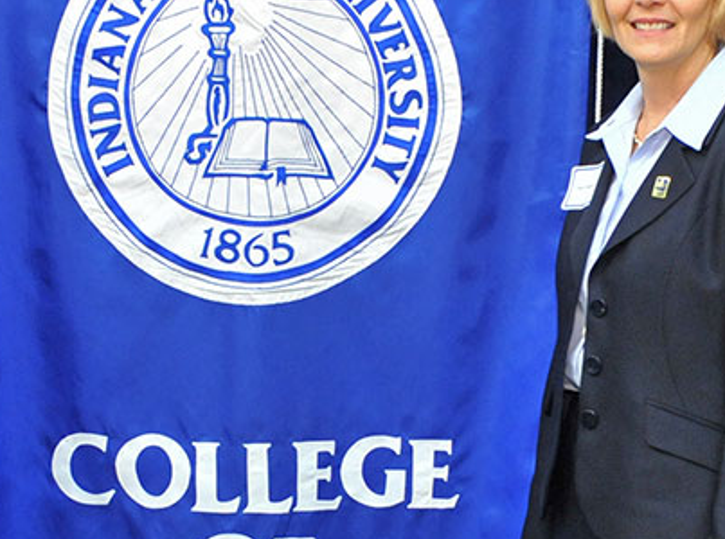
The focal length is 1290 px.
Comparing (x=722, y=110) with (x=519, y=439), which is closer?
(x=722, y=110)

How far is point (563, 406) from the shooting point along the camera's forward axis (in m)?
1.74

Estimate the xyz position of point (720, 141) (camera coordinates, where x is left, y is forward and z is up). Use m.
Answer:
(-0.42, 1.56, 0.15)

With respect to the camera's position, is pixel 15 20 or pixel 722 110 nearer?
pixel 722 110

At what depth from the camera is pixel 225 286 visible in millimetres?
2149

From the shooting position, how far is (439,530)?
224 cm

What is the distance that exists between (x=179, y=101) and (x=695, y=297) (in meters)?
0.94

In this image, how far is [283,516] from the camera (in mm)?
2212

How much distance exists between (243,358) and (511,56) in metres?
0.67

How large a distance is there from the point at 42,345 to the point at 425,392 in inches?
25.5

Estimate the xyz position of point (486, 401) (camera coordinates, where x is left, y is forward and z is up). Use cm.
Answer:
(-21, 222, -22)

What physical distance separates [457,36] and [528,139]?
8.2 inches

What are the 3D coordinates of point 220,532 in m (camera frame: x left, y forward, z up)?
(0.24, 2.20, -0.44)

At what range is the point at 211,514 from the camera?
7.22 feet

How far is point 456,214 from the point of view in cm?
218

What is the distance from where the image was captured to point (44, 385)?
2.16 metres

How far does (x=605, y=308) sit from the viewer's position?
1.62 metres

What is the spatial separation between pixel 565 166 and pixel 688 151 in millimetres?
596

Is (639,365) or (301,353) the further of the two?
(301,353)

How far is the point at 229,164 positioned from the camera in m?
2.12

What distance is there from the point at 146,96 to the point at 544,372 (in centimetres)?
81
